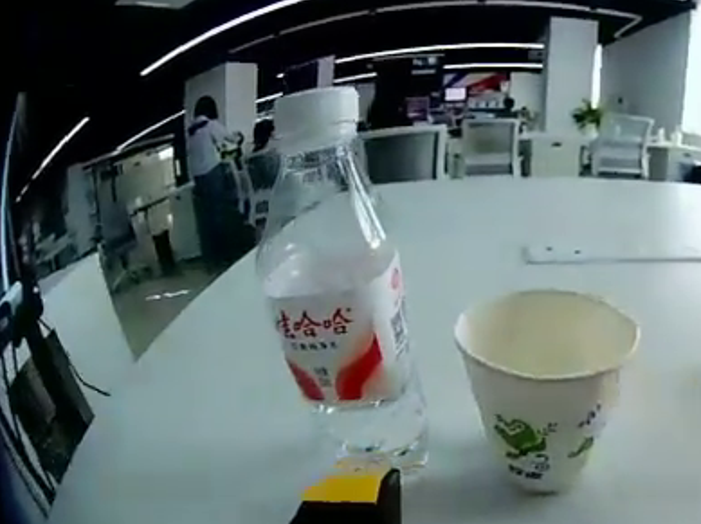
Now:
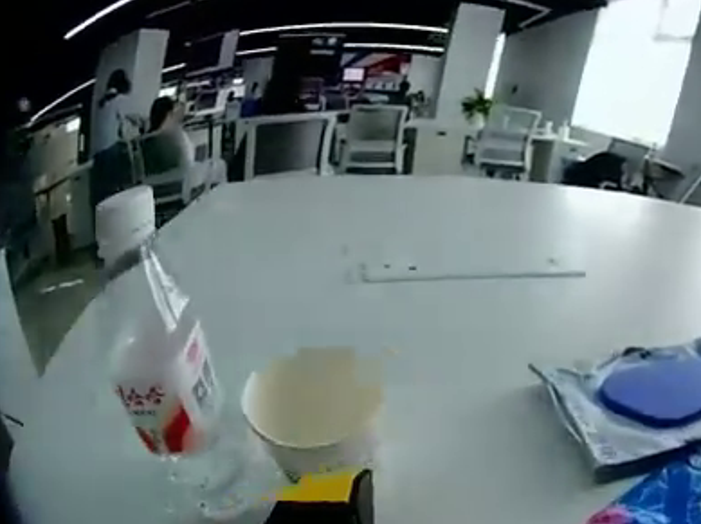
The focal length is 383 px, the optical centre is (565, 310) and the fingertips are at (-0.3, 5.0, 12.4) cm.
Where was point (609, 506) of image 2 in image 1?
out of view
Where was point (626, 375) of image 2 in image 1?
out of view
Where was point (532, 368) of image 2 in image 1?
out of view
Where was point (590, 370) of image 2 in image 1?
out of view
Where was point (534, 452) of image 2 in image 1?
out of view
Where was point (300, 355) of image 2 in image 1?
[517, 296]
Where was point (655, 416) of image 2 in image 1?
out of view
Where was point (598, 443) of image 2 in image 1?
out of view
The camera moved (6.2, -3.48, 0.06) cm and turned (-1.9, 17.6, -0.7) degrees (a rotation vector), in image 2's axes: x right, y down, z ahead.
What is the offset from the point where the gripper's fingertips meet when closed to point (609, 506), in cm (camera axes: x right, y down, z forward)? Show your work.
Same point in image 1: out of view, so can't triangulate
Estimated depth ≈ 20.8 cm
Right of the camera ≈ 2.7 cm
Down from the camera ≈ 11.8 cm
From the fingertips = (right, down, depth) − fingertips = (2.7, 11.8, 20.8) − (-0.3, 5.0, 12.4) = (3.0, 6.8, 8.4) cm
Would closing now pinch that exact spot? no
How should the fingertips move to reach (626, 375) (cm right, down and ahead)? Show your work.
Same point in image 1: out of view, so can't triangulate
Estimated depth ≈ 32.5 cm
Right of the camera = (x − centre x) × depth / focal length = (626 − 565) × 32.5 / 383 = 5.2 cm
Down from the camera = (y − centre y) × depth / focal length = (375 − 310) × 32.5 / 383 = 5.5 cm
From the fingertips = (right, down, depth) − fingertips = (5.2, 5.5, 32.5) − (-0.3, 5.0, 12.4) = (5.5, 0.5, 20.1) cm
Would closing now pinch that exact spot? no
